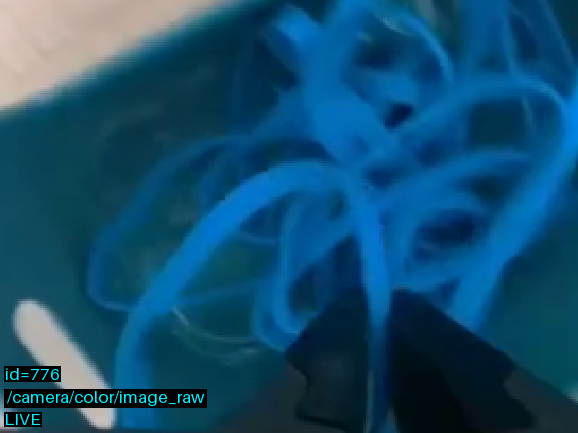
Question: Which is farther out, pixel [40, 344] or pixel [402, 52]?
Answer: pixel [40, 344]

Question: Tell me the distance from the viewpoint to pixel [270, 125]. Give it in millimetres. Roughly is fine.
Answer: 138

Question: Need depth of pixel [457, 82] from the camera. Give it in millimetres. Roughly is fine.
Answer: 132

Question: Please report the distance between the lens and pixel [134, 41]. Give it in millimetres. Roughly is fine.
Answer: 144

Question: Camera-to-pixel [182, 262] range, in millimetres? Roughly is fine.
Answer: 133

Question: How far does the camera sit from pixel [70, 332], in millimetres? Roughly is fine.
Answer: 135

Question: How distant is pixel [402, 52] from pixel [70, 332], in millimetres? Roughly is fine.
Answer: 100

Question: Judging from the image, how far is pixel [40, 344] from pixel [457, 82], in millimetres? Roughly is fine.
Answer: 136

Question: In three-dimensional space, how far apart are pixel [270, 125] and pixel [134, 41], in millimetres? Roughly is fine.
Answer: 40

